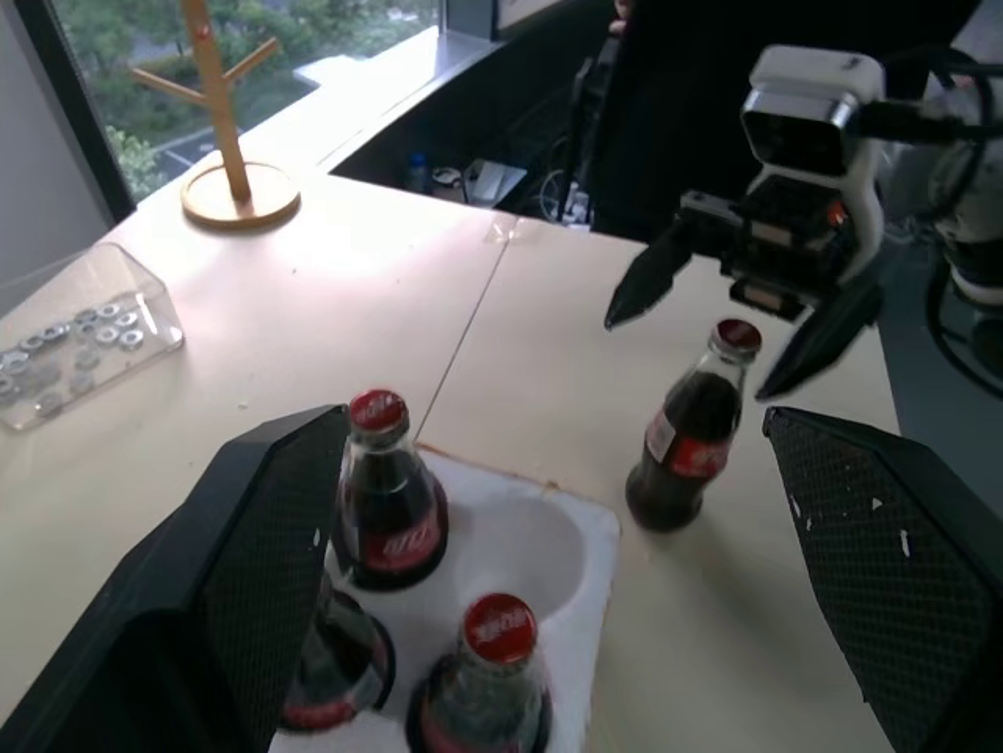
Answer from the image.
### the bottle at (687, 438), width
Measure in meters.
0.047 meters

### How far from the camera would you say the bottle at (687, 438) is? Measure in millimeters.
378 millimeters

